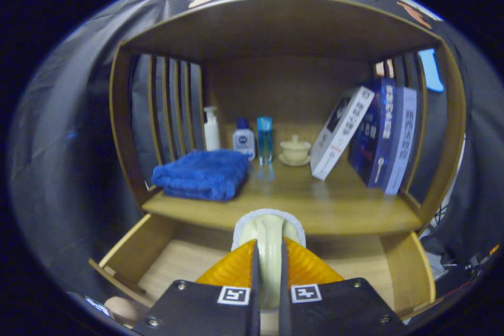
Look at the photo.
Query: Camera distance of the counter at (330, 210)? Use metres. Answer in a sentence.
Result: Looking through the camera, the counter at (330, 210) is about 0.286 metres away.
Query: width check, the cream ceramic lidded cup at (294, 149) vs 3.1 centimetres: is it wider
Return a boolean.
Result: true
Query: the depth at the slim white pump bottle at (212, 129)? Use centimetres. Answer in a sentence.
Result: Seen from the camera, the slim white pump bottle at (212, 129) lies at a depth of 46.7 centimetres.
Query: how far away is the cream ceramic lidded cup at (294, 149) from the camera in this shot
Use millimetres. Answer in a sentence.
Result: The z-distance from the camera to the cream ceramic lidded cup at (294, 149) is 429 millimetres.
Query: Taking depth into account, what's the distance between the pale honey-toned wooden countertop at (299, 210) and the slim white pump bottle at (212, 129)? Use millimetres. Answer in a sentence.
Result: Taking depth into account, the pale honey-toned wooden countertop at (299, 210) and the slim white pump bottle at (212, 129) are 351 millimetres apart.
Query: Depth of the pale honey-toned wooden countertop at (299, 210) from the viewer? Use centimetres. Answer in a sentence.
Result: From the lens, the pale honey-toned wooden countertop at (299, 210) is about 29.1 centimetres away.
